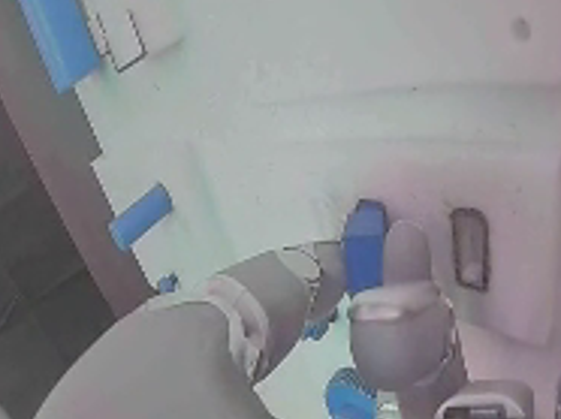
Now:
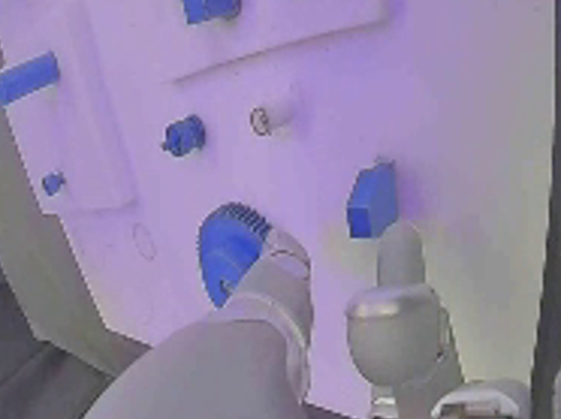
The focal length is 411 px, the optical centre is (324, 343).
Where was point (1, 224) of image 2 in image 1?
[94, 251]
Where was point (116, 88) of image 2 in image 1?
[238, 238]
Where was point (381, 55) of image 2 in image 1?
[534, 359]
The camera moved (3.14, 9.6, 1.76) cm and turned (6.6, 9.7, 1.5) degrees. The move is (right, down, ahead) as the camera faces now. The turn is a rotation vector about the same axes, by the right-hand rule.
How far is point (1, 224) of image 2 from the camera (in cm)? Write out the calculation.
Match in image 1: (94, 251)
Lens distortion: too large to triangulate
Depth ~ 46.9 cm
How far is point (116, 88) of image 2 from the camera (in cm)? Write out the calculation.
Match in image 1: (238, 238)
Lens distortion: too large to triangulate
Depth ~ 20.0 cm
